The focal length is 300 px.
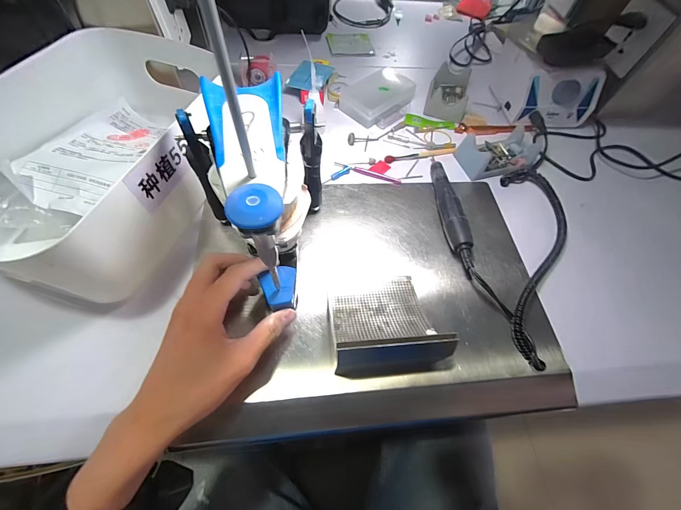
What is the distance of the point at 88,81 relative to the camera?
377 mm

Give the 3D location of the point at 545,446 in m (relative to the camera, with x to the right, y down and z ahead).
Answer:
(0.693, 0.648, 1.006)

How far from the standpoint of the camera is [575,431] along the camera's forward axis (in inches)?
41.15

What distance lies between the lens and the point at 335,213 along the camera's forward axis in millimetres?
391

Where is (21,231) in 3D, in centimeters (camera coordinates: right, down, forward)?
(-36.7, -2.7, 34.2)

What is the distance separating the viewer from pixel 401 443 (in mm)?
516

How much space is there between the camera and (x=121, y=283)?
291 millimetres

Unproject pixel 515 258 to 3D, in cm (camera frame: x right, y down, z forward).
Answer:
(22.4, 0.5, 38.0)

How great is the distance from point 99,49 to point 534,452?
1.475 m

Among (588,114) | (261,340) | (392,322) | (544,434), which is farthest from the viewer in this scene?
(544,434)

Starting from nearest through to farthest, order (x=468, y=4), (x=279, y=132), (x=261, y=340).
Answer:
(x=279, y=132) → (x=261, y=340) → (x=468, y=4)

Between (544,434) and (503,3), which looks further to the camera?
(544,434)

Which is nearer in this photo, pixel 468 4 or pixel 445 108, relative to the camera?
pixel 445 108

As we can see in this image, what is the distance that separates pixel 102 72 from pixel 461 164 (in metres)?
0.510

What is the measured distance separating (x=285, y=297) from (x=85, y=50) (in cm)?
39.3

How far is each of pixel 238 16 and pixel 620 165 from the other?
75.1cm

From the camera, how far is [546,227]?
42.2cm

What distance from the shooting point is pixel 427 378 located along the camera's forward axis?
0.296 meters

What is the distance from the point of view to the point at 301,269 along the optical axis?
0.347 m

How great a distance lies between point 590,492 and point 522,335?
3.658 feet

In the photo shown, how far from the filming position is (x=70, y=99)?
0.368 metres

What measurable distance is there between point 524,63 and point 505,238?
0.316 meters

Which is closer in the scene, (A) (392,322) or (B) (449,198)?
(A) (392,322)
